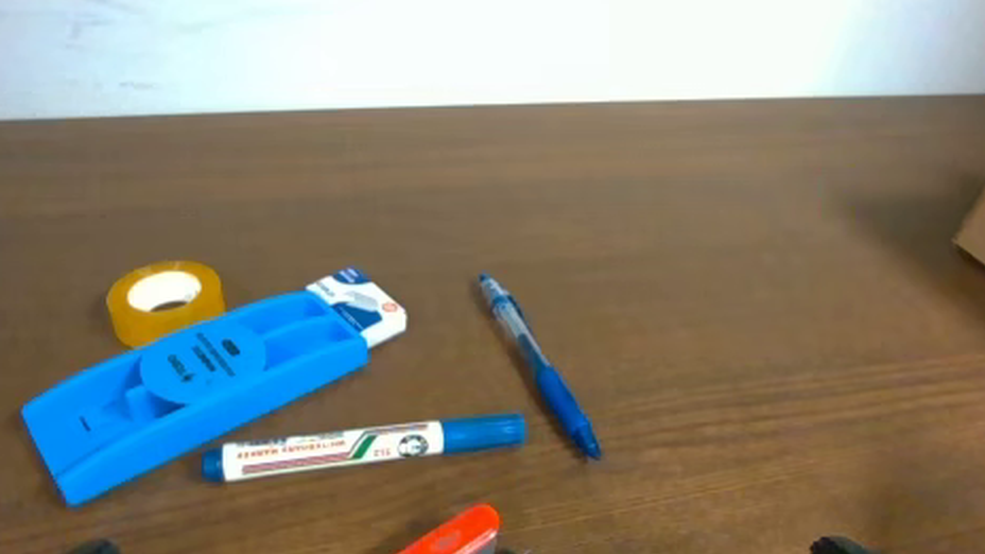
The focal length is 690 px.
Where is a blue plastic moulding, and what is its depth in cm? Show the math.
Pixel: (149, 404)
Opposite edges: (44, 456), (381, 291)
Size in the image = √((381 − 44)² + (456 − 291)²) = 375 px
Real size ≈ 17.2 cm
Distance from the camera = focal length × real size ÷ size in the image = 690 × 17.2 ÷ 375 = 31.6 cm
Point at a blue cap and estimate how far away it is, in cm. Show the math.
Pixel: (476, 434)
Opposite edges: (445, 437), (525, 428)
Size in the image = √((525 − 445)² + (437 − 428)²) = 81 px
Real size ≈ 3.7 cm
Distance from the camera = focal length × real size ÷ size in the image = 690 × 3.7 ÷ 81 = 31.5 cm
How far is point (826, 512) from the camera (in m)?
0.309
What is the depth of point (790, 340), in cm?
40.5
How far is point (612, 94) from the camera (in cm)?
67.7
